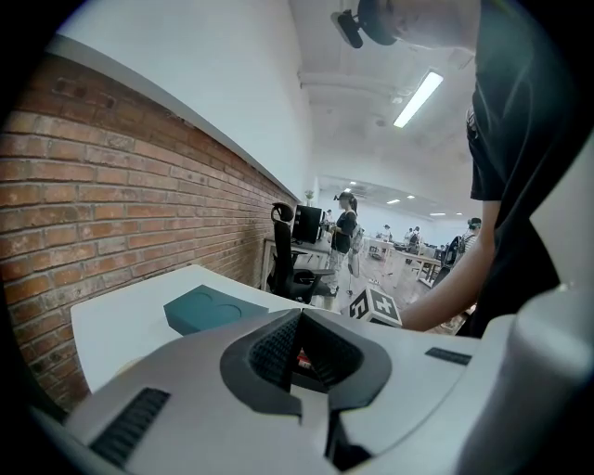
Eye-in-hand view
the depth at the surface at (197,231)?
(A) 69.8 cm (B) 12.8 cm (C) 39.6 cm (D) 22.5 cm
Answer:
A
Need to know the nearer one: the surface at (383,126) or the surface at (194,243).
(A) the surface at (383,126) (B) the surface at (194,243)
Answer:
B
Depth reading at the surface at (380,216)?
(A) 418.5 cm (B) 731.4 cm
Answer:
A
Looking at this photo, what's the depth of the surface at (252,305)?
(A) 18.2 cm (B) 9.1 cm (C) 4.6 cm (D) 36.3 cm
Answer:
D
the surface at (270,149) further from lens than the surface at (317,157)
(A) No (B) Yes
Answer:
A
Can you estimate how far the surface at (270,149) is from the surface at (380,216)?
(A) 427.0 cm (B) 782.4 cm
Answer:
A
